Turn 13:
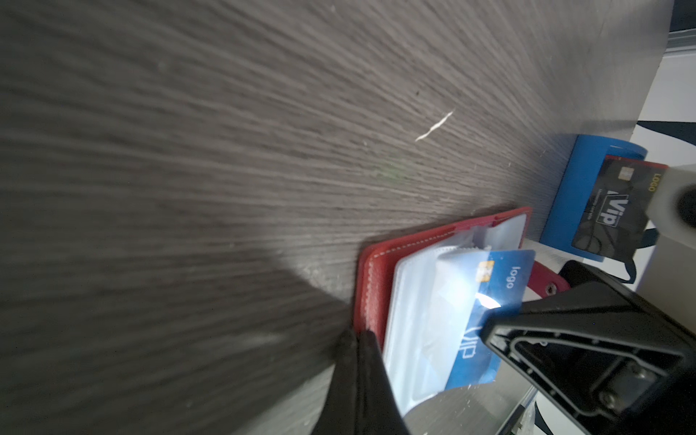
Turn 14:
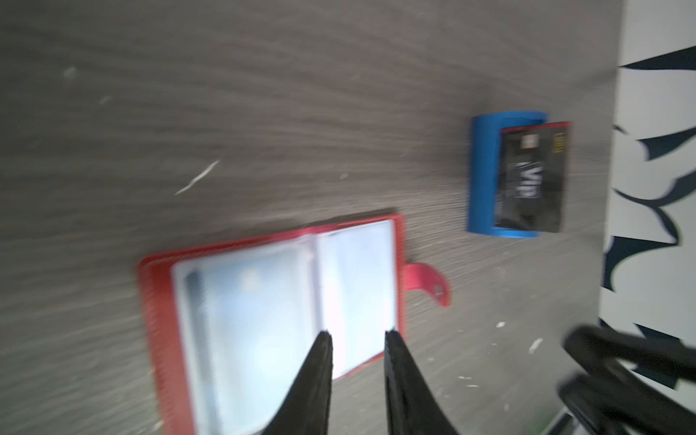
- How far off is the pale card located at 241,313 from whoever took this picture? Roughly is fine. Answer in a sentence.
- It's 132mm away.
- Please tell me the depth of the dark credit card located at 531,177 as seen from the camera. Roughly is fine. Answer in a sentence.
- The camera is 207mm from the dark credit card located at 531,177.
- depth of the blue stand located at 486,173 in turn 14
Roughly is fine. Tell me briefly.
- Around 218mm.
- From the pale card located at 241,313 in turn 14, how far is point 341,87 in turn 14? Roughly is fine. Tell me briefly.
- Estimated: 139mm.
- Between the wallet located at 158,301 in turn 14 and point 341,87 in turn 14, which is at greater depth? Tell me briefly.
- Looks like point 341,87 in turn 14.
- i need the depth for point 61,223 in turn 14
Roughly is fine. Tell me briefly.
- Looks like 98mm.
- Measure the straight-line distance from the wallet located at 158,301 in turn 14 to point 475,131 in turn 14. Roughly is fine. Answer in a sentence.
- It comes to 258mm.
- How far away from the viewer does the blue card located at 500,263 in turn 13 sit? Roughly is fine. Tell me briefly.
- Close to 114mm.
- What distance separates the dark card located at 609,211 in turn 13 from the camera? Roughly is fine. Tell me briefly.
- Close to 219mm.
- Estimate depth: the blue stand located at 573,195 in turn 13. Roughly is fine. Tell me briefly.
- Looks like 226mm.
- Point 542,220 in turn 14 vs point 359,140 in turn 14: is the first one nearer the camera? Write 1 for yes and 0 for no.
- 0
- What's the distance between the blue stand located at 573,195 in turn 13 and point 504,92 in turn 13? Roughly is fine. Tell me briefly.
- approx 178mm
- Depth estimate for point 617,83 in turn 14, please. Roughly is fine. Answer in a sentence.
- Its depth is about 462mm.
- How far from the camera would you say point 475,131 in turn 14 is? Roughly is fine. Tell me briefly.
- Roughly 225mm.
